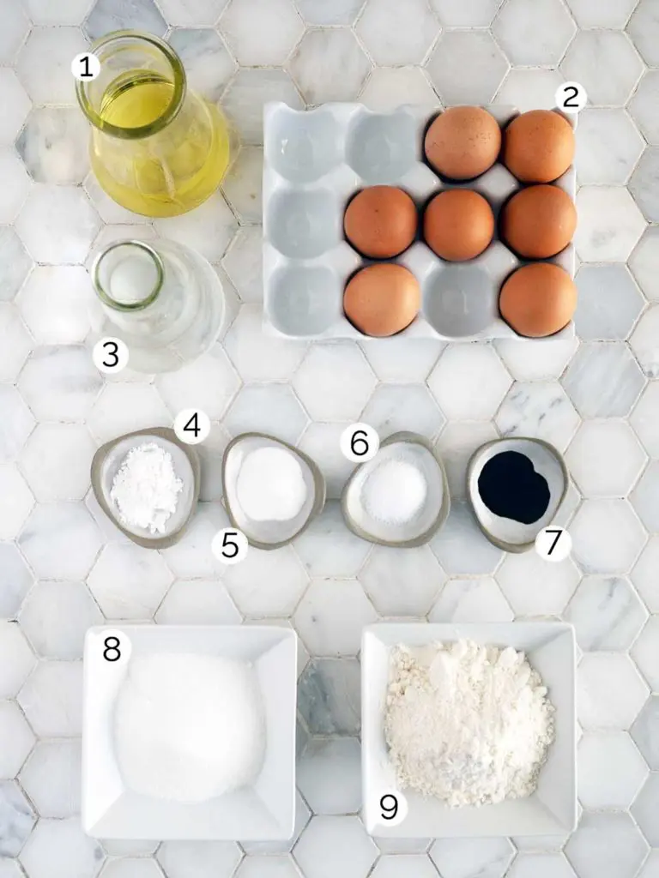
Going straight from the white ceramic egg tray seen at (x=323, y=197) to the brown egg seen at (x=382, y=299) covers eight centimetres.
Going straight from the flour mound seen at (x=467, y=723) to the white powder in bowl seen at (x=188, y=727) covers seventeen centimetres.
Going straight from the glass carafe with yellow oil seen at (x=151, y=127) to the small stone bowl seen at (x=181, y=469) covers twenty-two centimetres.
